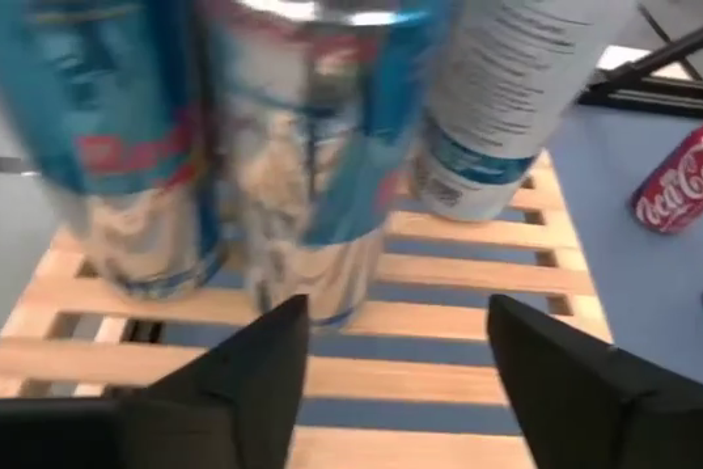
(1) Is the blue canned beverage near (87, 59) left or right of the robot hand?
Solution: left
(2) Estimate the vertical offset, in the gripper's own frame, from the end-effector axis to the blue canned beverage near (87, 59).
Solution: up by 2.4 in
